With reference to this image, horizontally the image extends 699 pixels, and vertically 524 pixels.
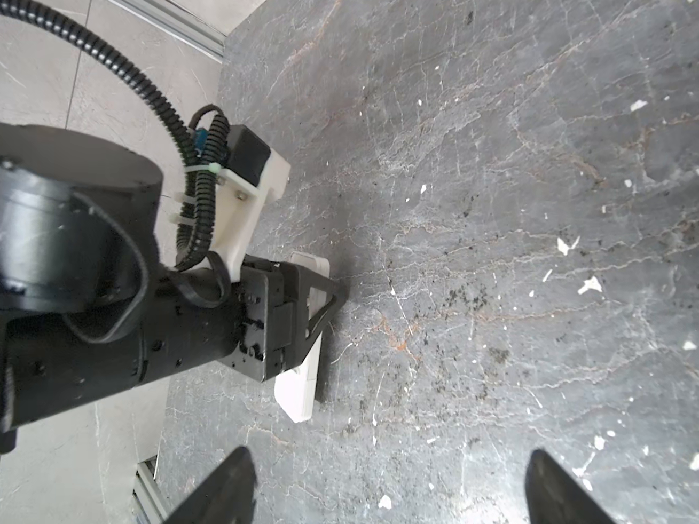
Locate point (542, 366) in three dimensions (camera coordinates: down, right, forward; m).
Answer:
(0.055, 0.108, 0.188)

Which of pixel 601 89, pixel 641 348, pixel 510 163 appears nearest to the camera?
pixel 641 348

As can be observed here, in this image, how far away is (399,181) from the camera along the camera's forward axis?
291 millimetres

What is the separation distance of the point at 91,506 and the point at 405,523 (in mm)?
622

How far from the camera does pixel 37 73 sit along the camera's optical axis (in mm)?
574

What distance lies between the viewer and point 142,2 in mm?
629

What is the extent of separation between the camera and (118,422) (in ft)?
2.125

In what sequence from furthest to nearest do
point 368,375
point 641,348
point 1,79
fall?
1. point 1,79
2. point 368,375
3. point 641,348

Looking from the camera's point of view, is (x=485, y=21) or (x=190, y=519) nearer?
(x=190, y=519)

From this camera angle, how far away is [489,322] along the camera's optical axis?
0.706 ft

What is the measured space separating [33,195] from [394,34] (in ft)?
0.955

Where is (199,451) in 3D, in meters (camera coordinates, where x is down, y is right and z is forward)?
(0.233, -0.192, 0.500)

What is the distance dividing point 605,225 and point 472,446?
0.470 feet

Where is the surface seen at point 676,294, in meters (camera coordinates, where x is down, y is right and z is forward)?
(0.014, 0.150, 0.147)

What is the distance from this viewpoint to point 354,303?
12.25 inches

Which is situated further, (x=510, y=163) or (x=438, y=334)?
(x=438, y=334)

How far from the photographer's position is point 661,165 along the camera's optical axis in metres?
0.157

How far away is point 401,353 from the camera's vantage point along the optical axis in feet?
0.867

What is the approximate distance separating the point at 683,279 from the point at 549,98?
0.394 feet

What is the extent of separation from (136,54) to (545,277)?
2.397ft

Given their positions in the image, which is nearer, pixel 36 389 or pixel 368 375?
pixel 36 389

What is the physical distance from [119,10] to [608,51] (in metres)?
0.733

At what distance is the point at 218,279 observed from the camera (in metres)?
0.226
